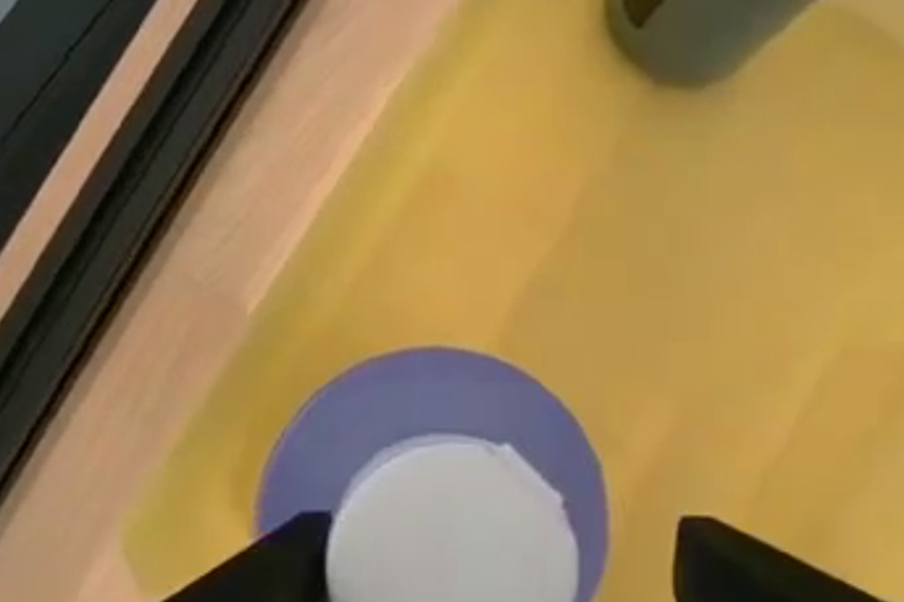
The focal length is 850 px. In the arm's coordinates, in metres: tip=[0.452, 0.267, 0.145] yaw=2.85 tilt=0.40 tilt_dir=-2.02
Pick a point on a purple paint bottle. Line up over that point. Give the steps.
Purple paint bottle: pixel (429, 527)
Going straight down, the gripper lands at: (501, 551)
Offset right in the picture ≈ -0.011 m
Offset up in the picture ≈ 0.004 m
Picture right, in the arm's axes = (cos(yaw), sin(yaw)) = (cos(2.85), sin(2.85)) = (-0.958, 0.287)
Picture up, in the arm's axes = (-sin(yaw), cos(yaw)) = (-0.287, -0.958)
Move = offset right × picture right + offset up × picture up = -0.011 × (-0.958, 0.287) + 0.004 × (-0.287, -0.958) = (0.009, -0.007) m
Goal = tip + move = (0.452, 0.267) + (0.009, -0.007) = (0.461, 0.260) m
Distance to move = √(0.009² + (-0.007)²) = 0.011 m
Lined up already (within 0.02 m)? 0.011 < 0.02, so yes
